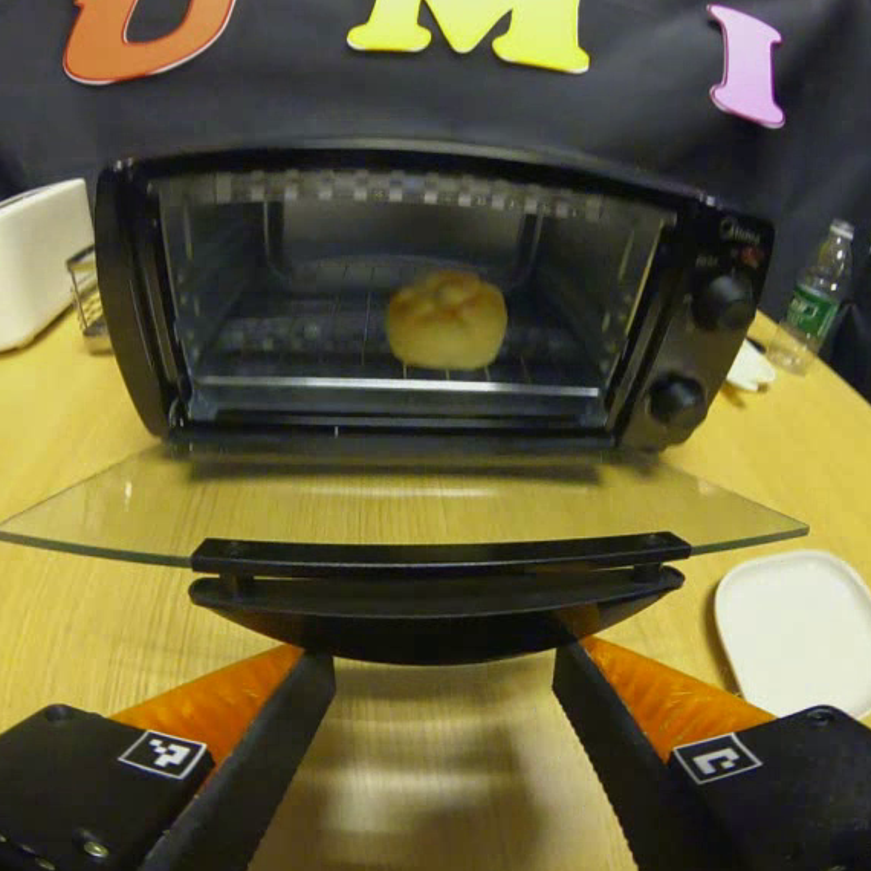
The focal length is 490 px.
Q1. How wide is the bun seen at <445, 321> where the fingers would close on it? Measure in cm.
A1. roughly 7.0 cm

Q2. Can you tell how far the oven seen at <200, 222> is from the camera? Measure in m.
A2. roughly 0.221 m

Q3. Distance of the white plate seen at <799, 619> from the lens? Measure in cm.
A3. roughly 21.3 cm

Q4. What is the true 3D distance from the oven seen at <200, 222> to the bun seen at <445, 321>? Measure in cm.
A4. roughly 15.8 cm

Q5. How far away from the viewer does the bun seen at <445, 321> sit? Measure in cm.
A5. roughly 26.7 cm

